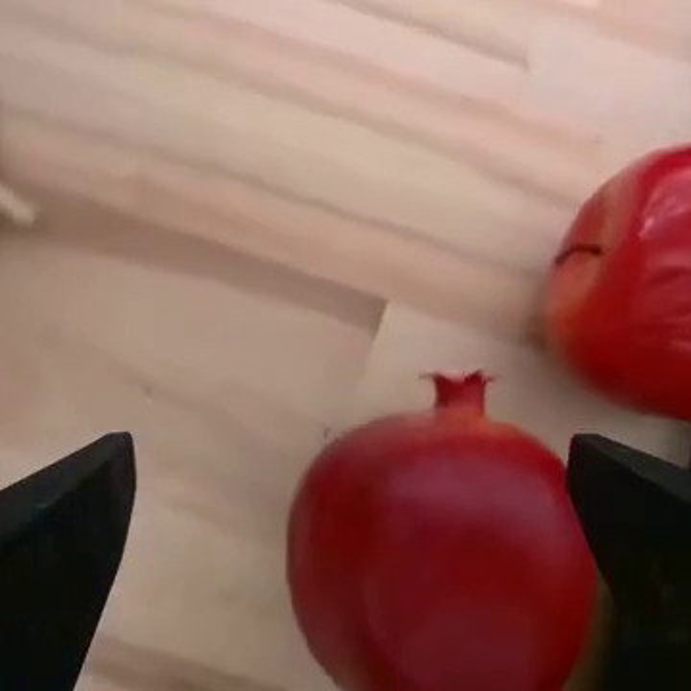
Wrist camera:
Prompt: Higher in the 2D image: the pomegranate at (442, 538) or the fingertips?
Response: the fingertips

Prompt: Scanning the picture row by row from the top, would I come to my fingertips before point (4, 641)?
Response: yes

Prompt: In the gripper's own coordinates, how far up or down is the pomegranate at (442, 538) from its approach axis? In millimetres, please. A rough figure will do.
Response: down: 32 mm

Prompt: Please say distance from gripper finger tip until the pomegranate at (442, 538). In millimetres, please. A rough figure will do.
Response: 42 mm

